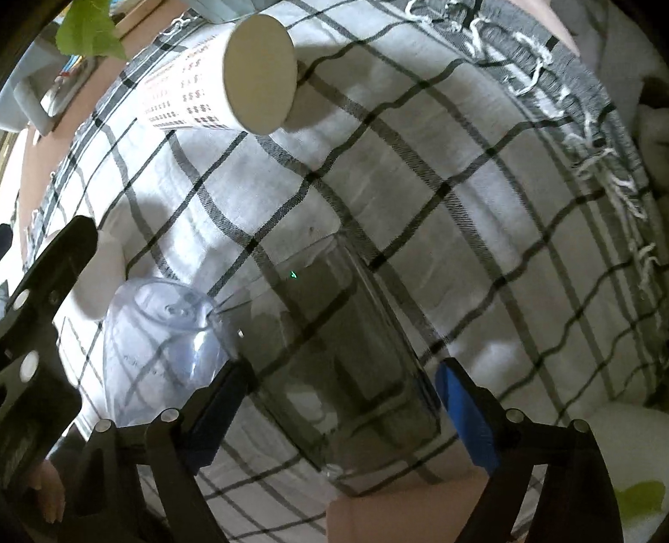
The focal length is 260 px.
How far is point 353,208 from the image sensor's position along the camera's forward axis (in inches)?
5.47

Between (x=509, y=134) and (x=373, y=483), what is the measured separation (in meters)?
0.252

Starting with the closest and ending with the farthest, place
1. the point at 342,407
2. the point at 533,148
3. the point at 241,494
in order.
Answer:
the point at 342,407 < the point at 533,148 < the point at 241,494

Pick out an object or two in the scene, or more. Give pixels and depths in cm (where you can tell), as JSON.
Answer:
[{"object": "pink mat", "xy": [405, 512], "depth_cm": 10.0}, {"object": "bluish clear plastic cup", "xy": [161, 341]}, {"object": "dark clear glass", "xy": [336, 362]}]

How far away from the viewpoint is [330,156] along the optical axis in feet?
0.460

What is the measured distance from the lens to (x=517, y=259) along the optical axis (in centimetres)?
12.8

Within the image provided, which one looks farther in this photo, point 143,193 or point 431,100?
point 143,193

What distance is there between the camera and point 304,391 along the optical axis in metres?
0.089

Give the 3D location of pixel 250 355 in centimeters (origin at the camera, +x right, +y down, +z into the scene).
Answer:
(-3.3, 3.2, 9.5)

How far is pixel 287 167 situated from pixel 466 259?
0.113 m

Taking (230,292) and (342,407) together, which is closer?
(342,407)

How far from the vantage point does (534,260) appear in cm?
12.7

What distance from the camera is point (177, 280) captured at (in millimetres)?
150

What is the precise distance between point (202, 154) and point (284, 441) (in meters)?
0.197

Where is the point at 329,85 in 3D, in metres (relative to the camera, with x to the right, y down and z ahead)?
(-0.003, -0.121, 0.140)

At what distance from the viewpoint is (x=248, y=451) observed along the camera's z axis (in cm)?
14.6

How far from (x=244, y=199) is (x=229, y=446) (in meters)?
0.167

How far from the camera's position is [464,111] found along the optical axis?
13.1 centimetres
